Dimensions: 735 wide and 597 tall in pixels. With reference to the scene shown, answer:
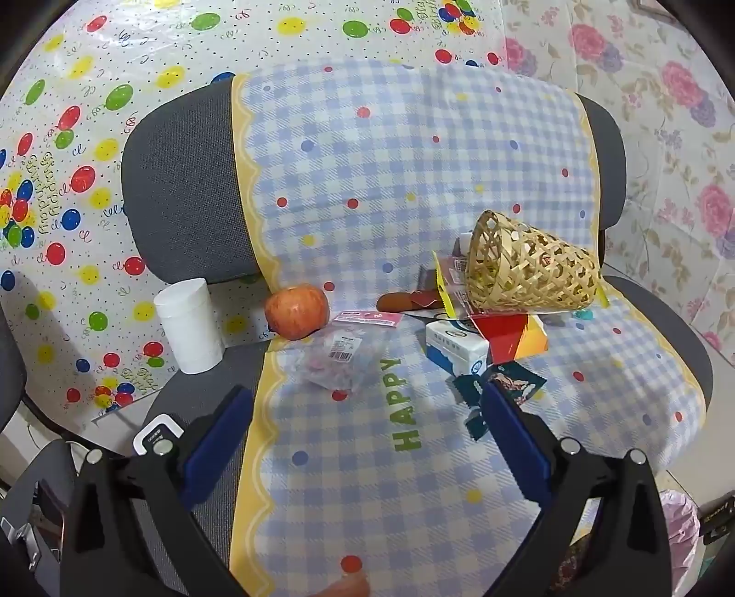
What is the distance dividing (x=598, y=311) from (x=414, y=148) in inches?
14.45

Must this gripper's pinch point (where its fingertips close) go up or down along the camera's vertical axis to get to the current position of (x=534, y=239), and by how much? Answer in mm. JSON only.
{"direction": "up", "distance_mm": 98}

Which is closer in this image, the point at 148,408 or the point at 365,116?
the point at 365,116

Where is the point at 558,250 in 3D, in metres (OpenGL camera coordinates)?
(0.178, 0.056, -0.216)

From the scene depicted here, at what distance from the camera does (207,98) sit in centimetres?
24.3

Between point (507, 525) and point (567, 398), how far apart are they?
5.57 inches

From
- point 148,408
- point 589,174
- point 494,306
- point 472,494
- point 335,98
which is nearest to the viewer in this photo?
point 472,494

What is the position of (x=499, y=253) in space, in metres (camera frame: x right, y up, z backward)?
(0.109, 0.046, -0.212)

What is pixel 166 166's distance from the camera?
25.9 centimetres

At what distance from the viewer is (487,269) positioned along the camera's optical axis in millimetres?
235

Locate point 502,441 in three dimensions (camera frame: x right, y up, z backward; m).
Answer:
(0.046, -0.044, -0.080)

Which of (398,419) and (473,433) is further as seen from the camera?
(398,419)

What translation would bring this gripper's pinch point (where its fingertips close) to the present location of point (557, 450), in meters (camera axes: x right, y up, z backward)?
(0.052, -0.003, 0.073)

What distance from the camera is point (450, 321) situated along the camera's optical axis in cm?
28.9

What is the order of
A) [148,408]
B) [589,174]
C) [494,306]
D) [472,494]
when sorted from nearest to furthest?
1. [472,494]
2. [494,306]
3. [589,174]
4. [148,408]

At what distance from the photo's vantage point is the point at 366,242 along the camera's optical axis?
354 mm

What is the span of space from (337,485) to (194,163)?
382 mm

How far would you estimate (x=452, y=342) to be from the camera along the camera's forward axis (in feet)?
0.827

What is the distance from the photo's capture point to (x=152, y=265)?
0.305 meters

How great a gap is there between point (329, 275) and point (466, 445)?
273 mm

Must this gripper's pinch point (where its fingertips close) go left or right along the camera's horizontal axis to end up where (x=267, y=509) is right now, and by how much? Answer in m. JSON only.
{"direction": "left", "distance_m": 0.083}

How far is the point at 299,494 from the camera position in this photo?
19.6 centimetres

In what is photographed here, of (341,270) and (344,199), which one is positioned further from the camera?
(341,270)

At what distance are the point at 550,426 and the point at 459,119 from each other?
1.254ft

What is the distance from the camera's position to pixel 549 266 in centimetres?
21.3

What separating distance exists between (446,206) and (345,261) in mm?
155

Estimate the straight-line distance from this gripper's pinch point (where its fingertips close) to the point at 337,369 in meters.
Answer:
0.184
